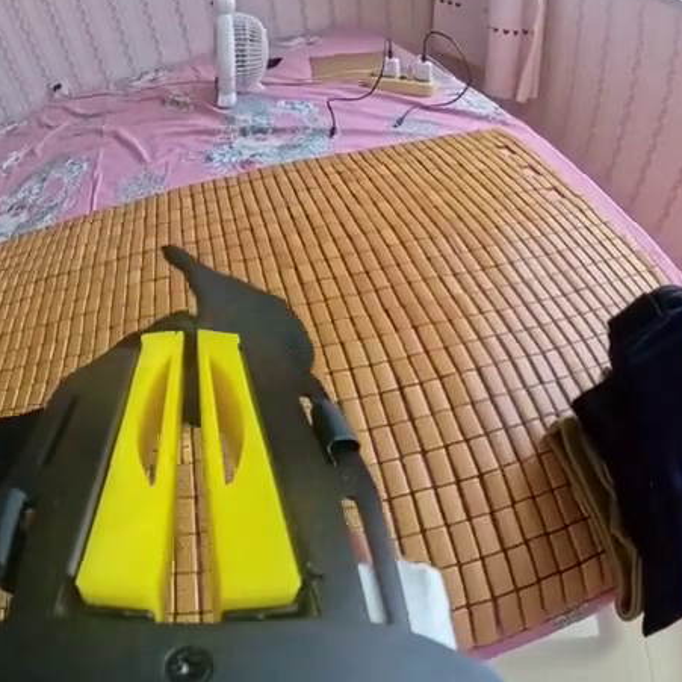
Which sits in front relative to the camera, the surface at column 348, row 70 or the surface at column 495, row 294?
A. the surface at column 495, row 294
B. the surface at column 348, row 70
A. the surface at column 495, row 294
Which sits in front relative to the camera, the surface at column 259, row 105 or the surface at column 516, row 218?
A. the surface at column 516, row 218
B. the surface at column 259, row 105
A. the surface at column 516, row 218
Which sits in front relative to the camera, the surface at column 406, row 195 or the surface at column 136, row 309?
A. the surface at column 406, row 195
B. the surface at column 136, row 309
B. the surface at column 136, row 309
Taking depth into account, what's the distance between the surface at column 516, row 218 and the surface at column 259, row 105?
A. 51 inches
B. 18 inches
C. 31 inches
D. 11 inches
C. 31 inches
